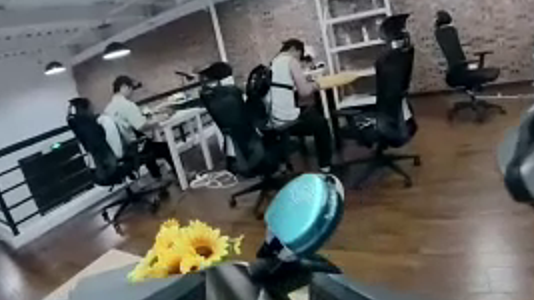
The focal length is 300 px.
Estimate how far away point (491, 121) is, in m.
2.797
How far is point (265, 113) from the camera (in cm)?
237.4
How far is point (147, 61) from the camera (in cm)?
563.3
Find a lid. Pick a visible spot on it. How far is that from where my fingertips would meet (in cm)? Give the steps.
Where the fingertips would meet: pixel (271, 274), depth ≈ 11.0 cm
Lid: pixel (303, 215), depth ≈ 25.9 cm
Ahead = object depth - fingertip depth = 25.9 - 11.0 = 14.9 cm
Right of the fingertips ≈ 3.8 cm
Down from the fingertips ≈ 1.7 cm
Straight-line distance = sqrt(ahead^2 + right^2 + down^2) = sqrt(14.9^2 + 3.8^2 + 1.7^2) = 15.5 cm
